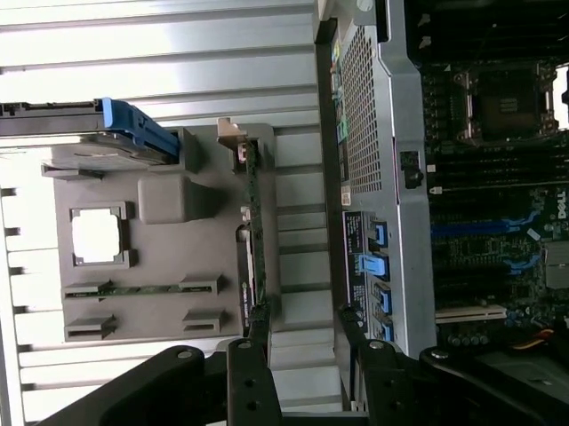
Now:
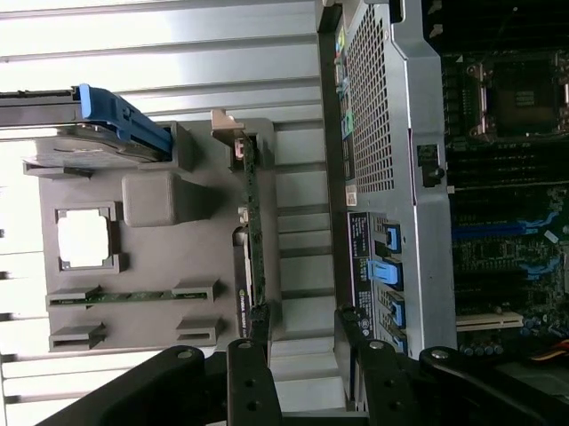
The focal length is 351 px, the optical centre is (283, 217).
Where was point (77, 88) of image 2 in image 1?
[100, 100]
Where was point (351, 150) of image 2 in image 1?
[346, 153]
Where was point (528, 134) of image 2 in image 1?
[510, 139]
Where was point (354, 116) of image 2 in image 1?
[348, 122]
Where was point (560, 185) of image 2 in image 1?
[541, 185]
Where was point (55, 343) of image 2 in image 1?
[70, 334]
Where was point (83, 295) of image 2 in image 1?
[95, 289]
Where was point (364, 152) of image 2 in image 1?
[356, 156]
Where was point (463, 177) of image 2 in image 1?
[451, 179]
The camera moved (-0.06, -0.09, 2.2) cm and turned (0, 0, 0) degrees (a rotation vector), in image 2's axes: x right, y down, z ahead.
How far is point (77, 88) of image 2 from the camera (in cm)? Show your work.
In image 1: (100, 100)
Lens distortion: small
Corrected for the turn = (100, 100) rotated by (0, 0, 0) degrees = (100, 100)
Shift in x = 100 - 77 = 23 px
Pixels from centre = 100 - 283 = -183 px
Depth = (focal length * move right - pixels from centre * move ahead) / shift = (351 * (-0.06) - (-183) * 2.2) / 23 = (-21.06 - (-402.6)) / 23 = 381.54 / 23 = 16.6 cm
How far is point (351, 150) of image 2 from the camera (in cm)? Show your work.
In image 1: (346, 153)
Lens distortion: small
Corrected for the turn = (346, 153) rotated by (0, 0, 0) degrees = (346, 153)
Shift in x = 346 - 351 = -5 px, too small to triangulate
Estimated depth ~ 28.0 cm
